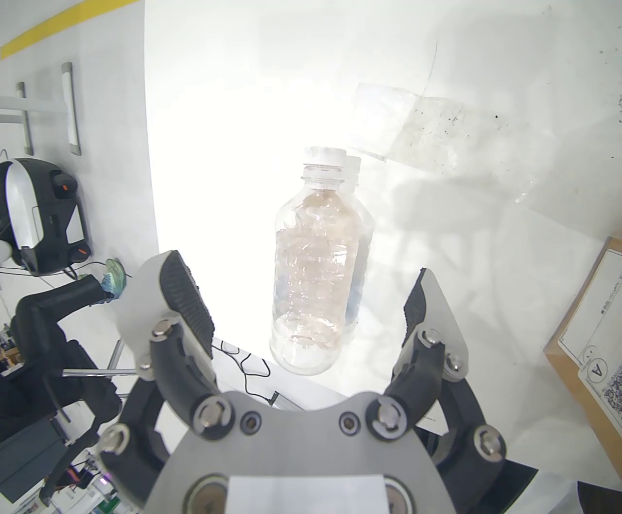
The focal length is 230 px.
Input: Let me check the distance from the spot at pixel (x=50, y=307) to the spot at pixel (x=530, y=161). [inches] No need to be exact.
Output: roughly 71 inches
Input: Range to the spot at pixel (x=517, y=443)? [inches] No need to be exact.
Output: roughly 8 inches
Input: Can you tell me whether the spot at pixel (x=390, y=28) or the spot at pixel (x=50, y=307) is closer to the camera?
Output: the spot at pixel (x=390, y=28)
